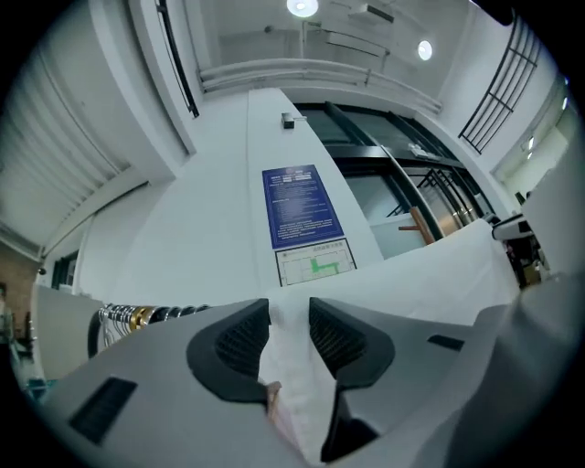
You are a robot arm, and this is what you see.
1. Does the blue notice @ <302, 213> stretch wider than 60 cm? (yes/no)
No
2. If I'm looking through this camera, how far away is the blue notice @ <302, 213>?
The depth is 603 mm.
